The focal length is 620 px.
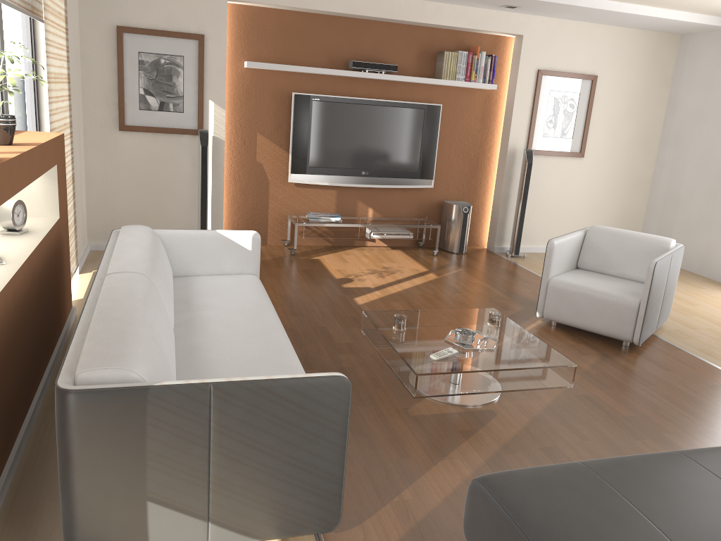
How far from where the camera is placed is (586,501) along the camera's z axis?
79.5 inches

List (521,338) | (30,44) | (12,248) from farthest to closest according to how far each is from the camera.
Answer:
1. (30,44)
2. (521,338)
3. (12,248)

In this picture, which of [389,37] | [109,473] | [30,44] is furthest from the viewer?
[389,37]

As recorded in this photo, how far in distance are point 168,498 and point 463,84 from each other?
5.46 meters

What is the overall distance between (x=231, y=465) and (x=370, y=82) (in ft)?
16.6

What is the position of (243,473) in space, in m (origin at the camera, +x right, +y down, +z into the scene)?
(-0.38, 0.67, 2.05)

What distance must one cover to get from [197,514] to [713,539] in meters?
1.61

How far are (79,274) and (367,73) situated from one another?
3258 mm

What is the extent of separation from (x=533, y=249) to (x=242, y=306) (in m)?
4.57

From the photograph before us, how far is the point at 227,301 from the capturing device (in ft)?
11.6

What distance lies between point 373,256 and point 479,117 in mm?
1954

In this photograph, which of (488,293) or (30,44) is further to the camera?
(488,293)

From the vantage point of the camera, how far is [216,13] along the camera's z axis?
557 cm

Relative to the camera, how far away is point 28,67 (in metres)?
4.51

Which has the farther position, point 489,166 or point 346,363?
point 489,166

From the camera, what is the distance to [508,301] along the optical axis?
527cm

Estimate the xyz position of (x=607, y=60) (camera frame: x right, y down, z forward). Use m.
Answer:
(2.70, -2.28, 6.81)

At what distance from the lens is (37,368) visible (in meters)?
3.05

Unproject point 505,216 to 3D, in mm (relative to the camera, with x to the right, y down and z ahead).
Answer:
(1624, -602, 6976)

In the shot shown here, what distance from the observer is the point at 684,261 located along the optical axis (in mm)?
6950

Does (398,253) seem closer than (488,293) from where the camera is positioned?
No

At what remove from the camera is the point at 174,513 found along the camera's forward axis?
6.64ft

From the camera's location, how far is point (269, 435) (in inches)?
80.4
